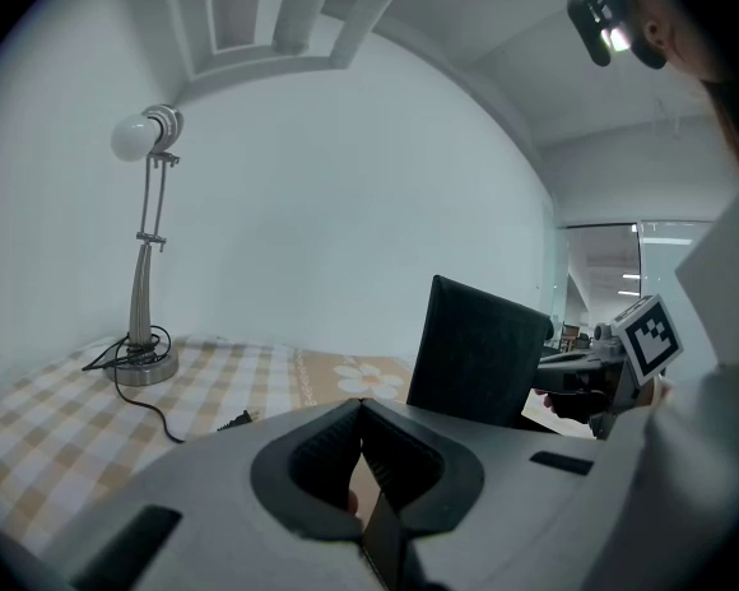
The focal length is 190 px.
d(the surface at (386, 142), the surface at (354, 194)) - 281 millimetres
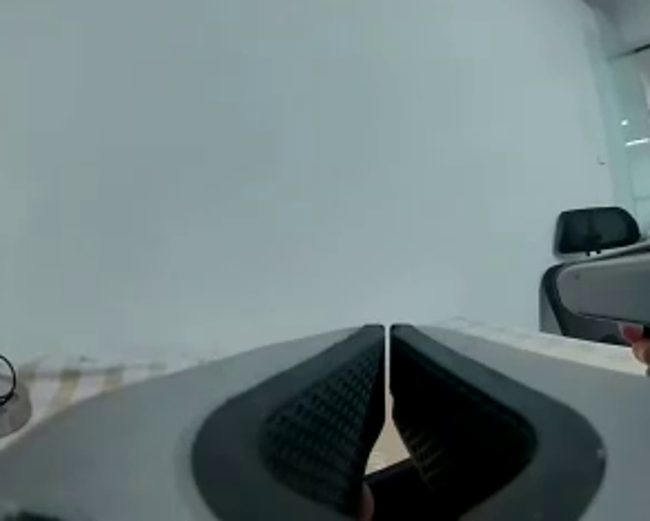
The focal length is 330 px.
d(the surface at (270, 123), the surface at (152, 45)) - 294 millimetres
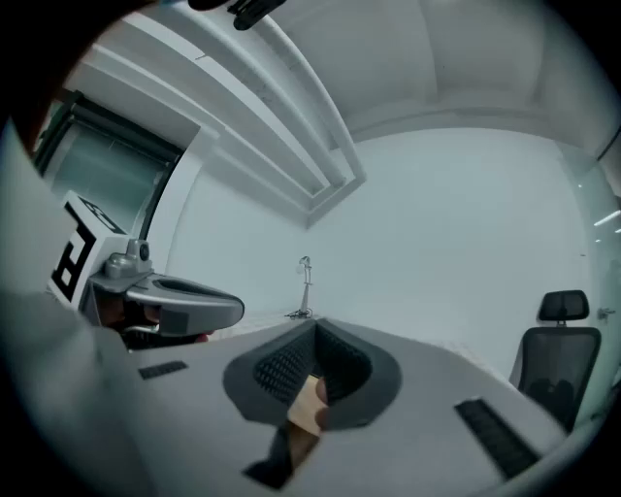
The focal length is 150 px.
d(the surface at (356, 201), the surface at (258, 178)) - 761 millimetres
